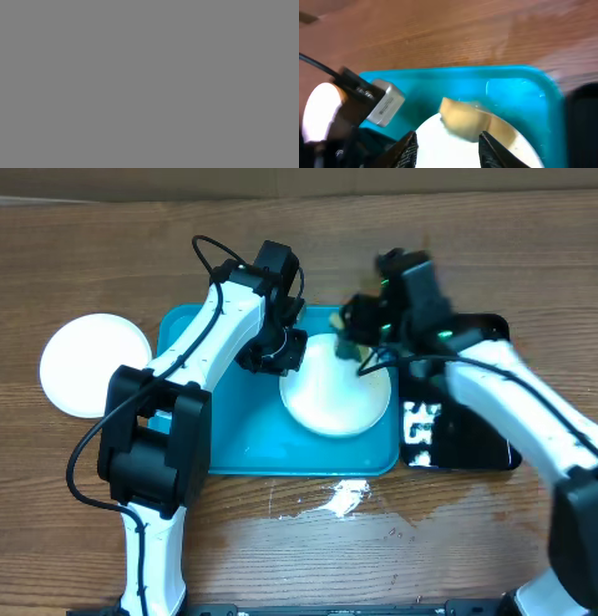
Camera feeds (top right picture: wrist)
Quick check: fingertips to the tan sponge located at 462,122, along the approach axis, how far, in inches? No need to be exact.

About 3 in.

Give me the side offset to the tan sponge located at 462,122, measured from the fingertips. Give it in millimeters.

Right 18 mm.

